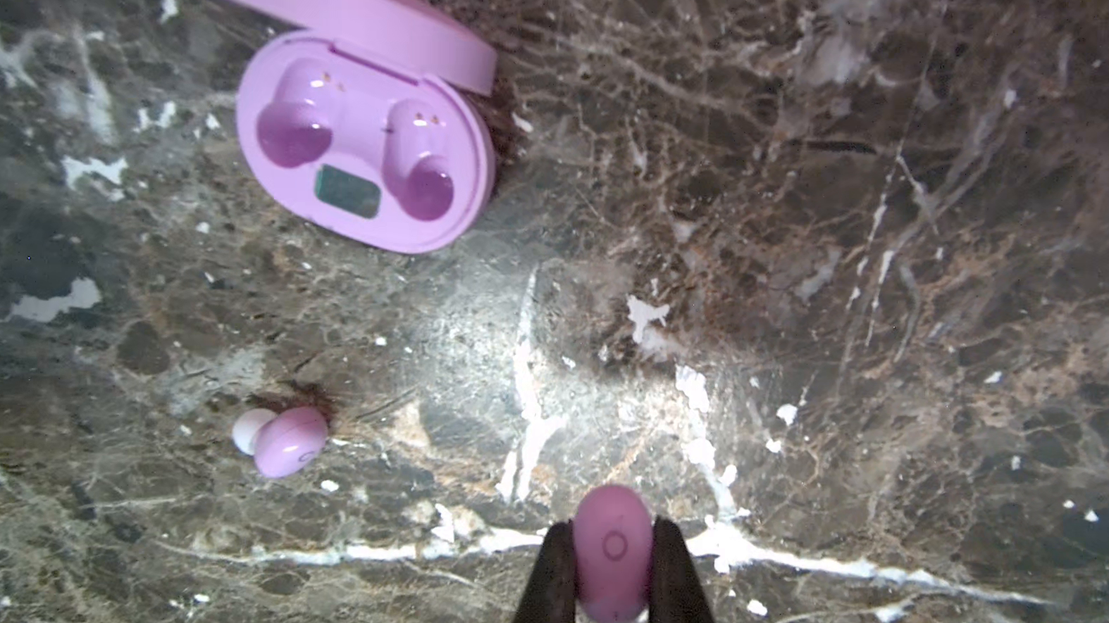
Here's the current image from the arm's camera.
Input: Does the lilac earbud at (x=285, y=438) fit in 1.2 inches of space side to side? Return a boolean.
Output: true
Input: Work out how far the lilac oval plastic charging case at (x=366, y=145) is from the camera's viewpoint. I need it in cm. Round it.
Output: Somewhere near 11 centimetres.
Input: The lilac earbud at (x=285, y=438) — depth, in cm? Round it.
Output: The depth is 13 centimetres.
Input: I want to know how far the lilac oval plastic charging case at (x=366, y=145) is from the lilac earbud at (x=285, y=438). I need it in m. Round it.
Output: I get 0.08 metres.
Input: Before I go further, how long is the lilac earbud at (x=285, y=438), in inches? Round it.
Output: 1 inch.
